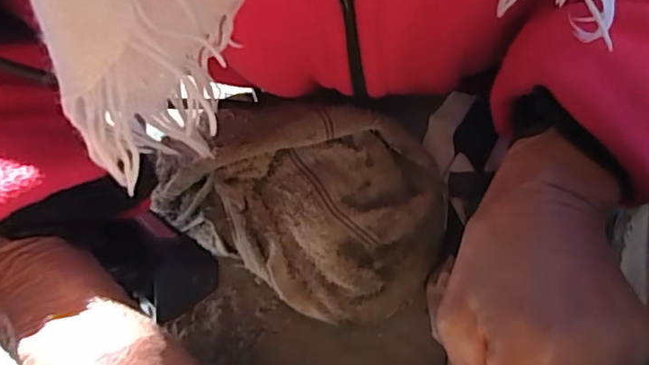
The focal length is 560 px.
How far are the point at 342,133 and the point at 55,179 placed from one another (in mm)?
129

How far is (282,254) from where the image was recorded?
0.981ft

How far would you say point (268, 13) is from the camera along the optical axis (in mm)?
225

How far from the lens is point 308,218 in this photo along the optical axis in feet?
0.952

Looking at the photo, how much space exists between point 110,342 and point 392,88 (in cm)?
16.9

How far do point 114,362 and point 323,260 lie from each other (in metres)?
0.119

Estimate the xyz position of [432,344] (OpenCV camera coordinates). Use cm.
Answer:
(6.0, 8.9, 29.8)

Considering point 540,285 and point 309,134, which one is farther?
point 309,134

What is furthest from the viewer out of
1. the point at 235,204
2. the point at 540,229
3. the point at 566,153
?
the point at 235,204

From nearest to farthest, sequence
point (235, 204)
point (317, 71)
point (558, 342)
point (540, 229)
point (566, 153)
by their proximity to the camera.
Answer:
point (558, 342) < point (540, 229) < point (566, 153) < point (317, 71) < point (235, 204)

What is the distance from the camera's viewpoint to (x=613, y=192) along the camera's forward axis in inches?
8.72

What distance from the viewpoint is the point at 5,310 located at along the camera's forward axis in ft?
0.694

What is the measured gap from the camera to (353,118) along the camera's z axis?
0.295 meters

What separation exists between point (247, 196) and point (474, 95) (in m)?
0.157

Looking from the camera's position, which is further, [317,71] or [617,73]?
[317,71]

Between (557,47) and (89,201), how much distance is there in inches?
7.85

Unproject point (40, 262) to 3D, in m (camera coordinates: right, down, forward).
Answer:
(-0.092, 0.027, 0.212)

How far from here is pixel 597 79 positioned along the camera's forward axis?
21.1 centimetres

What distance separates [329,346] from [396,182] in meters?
0.097

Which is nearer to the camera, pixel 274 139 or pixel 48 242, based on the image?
pixel 48 242

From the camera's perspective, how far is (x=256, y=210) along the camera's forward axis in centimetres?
30.8

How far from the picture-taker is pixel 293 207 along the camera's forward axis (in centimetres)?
29.7

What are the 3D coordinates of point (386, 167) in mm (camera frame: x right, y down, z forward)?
(35, -8, 298)
